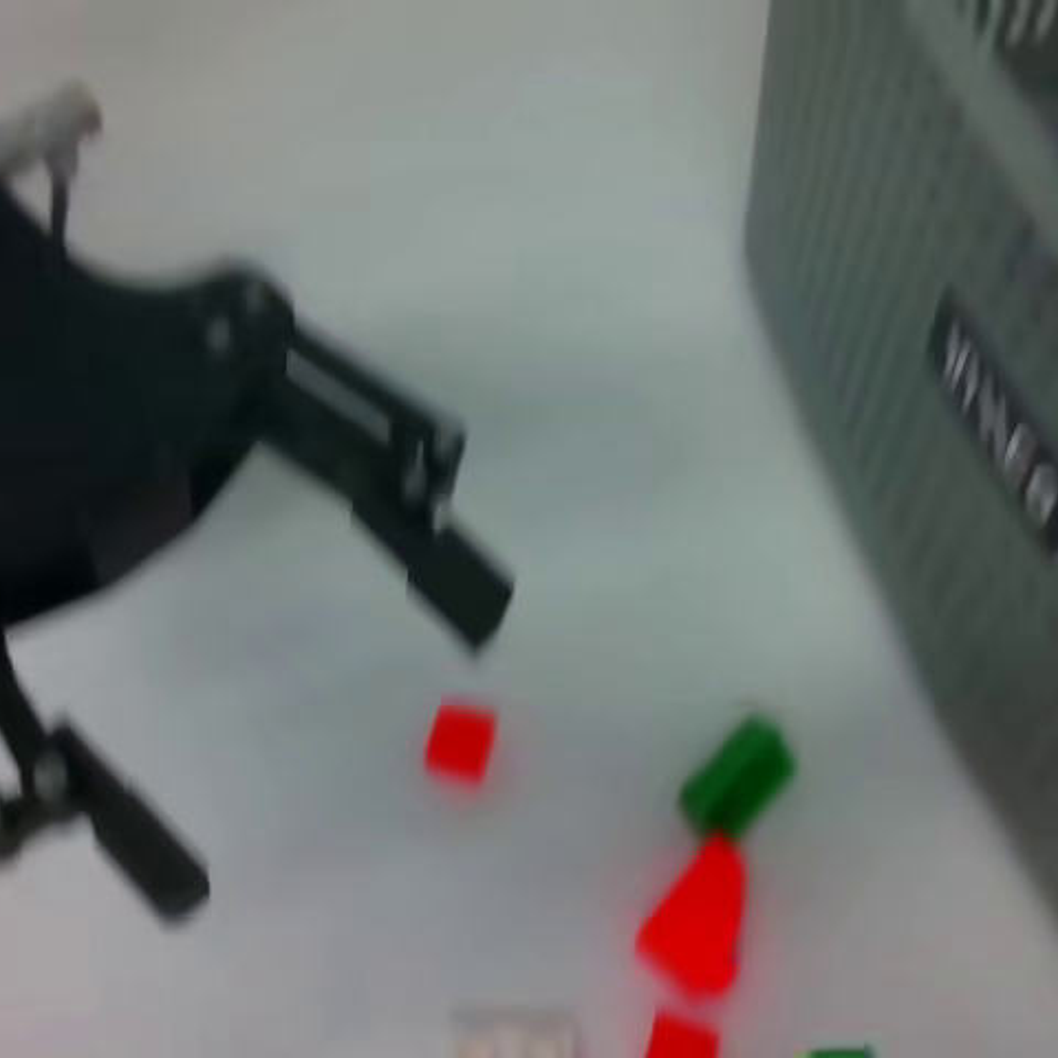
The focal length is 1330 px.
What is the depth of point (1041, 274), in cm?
24.8
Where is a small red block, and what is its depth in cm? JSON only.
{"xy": [463, 728], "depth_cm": 34.4}
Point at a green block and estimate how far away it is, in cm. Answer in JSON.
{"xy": [735, 787], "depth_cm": 33.2}
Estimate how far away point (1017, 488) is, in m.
0.28
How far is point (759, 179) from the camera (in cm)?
38.0
